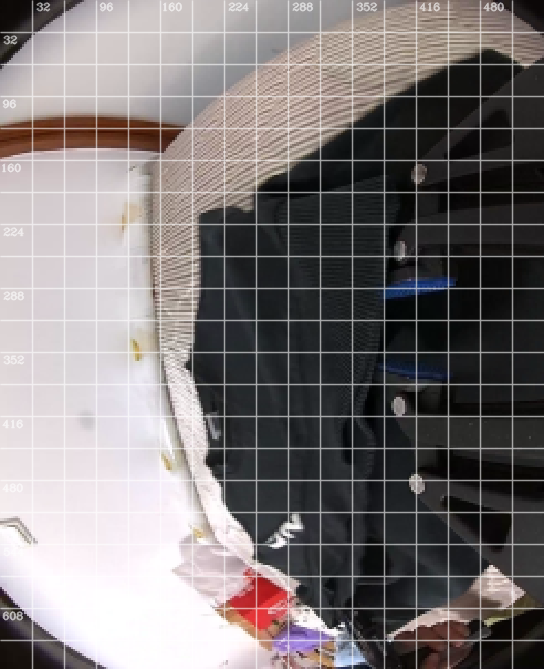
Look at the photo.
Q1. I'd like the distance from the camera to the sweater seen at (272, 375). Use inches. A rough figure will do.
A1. 8

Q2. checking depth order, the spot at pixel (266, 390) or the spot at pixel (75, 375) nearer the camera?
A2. spot at pixel (266, 390)

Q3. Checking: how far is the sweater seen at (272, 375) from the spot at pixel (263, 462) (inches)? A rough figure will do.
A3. 5

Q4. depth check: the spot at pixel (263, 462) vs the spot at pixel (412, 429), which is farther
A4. spot at pixel (263, 462)

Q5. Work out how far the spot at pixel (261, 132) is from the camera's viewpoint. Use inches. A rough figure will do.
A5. 8

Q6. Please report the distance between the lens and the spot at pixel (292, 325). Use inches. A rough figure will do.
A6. 7

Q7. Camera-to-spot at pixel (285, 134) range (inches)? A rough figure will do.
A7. 7

